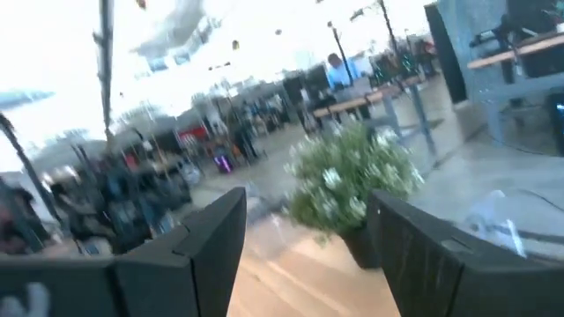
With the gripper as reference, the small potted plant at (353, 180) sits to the right.
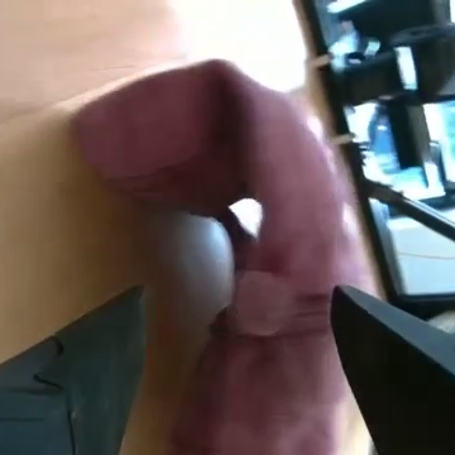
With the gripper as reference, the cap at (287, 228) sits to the right.
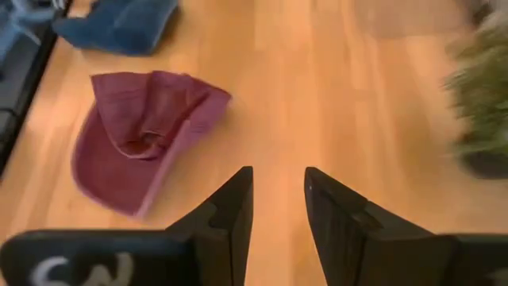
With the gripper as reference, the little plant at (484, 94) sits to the right.
